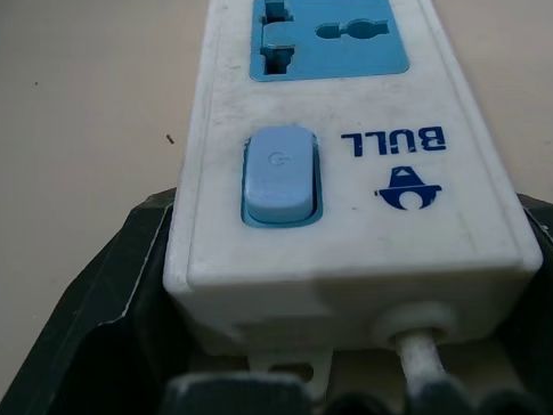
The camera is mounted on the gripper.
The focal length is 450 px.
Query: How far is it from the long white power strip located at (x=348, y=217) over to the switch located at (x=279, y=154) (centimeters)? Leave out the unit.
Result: 1.4
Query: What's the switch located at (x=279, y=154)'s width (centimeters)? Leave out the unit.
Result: 1.0
